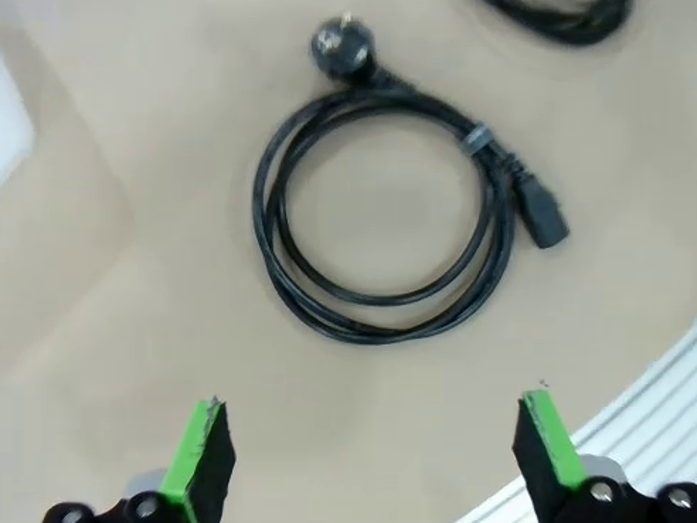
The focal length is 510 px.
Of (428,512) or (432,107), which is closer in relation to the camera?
(432,107)

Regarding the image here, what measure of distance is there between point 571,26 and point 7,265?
42.6 cm

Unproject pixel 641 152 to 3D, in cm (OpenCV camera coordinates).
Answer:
(19.9, -7.6, 30.6)

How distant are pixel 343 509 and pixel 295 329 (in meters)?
0.13

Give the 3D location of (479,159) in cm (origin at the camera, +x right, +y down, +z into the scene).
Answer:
(7.8, -6.1, 29.5)

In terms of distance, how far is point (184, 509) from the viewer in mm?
95

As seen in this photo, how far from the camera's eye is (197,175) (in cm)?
31.2

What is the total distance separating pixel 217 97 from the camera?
1.020 feet

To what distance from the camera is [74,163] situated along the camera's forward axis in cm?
31.3

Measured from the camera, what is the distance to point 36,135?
1.028 ft

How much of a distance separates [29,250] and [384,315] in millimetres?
251

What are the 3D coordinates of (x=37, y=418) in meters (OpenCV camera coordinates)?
(-0.230, 0.112, 0.316)

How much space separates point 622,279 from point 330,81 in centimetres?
23.0

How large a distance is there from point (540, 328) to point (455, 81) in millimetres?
166

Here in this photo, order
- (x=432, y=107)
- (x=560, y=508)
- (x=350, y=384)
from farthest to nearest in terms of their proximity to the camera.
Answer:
(x=350, y=384), (x=432, y=107), (x=560, y=508)

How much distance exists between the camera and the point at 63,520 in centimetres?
8.4

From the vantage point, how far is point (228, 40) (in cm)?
31.1

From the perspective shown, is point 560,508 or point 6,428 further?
point 6,428

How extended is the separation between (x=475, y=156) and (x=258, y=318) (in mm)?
164

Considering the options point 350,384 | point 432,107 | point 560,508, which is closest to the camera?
point 560,508

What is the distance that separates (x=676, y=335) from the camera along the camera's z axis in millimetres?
308

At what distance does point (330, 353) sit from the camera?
312mm

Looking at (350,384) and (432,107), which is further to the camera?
(350,384)
